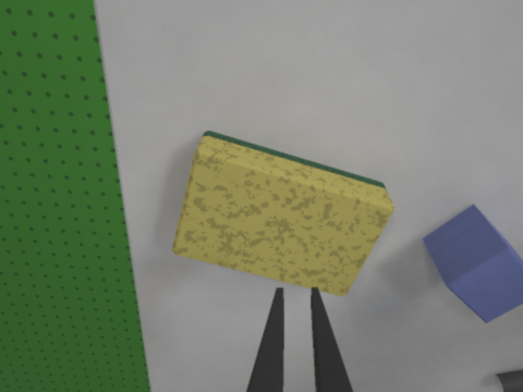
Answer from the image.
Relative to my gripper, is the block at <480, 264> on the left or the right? Right.
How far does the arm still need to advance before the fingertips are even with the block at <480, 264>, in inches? About 1.5 in.
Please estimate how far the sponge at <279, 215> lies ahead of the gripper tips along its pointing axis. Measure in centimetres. About 5.3 cm.
